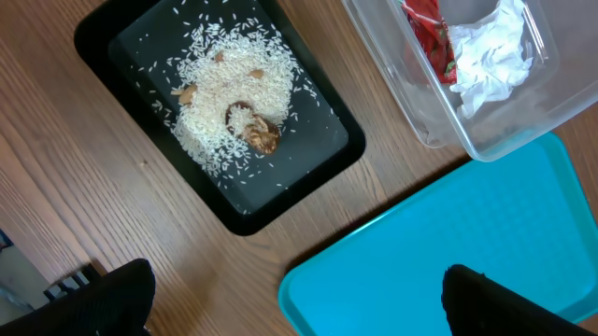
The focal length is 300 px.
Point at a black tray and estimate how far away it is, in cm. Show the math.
Location: (129, 35)
Edges: (156, 144), (293, 28)
Apparent size = √((293 - 156)² + (144 - 28)²) = 180 px
True size ≈ 19.9 cm
Depth = focal length · true size / apparent size = 300 · 19.9 / 180 = 33.2 cm
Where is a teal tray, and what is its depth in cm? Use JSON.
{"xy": [499, 219], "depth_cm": 40.6}
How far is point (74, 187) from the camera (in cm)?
35.2
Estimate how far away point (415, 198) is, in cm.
38.3
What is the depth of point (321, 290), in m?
0.41
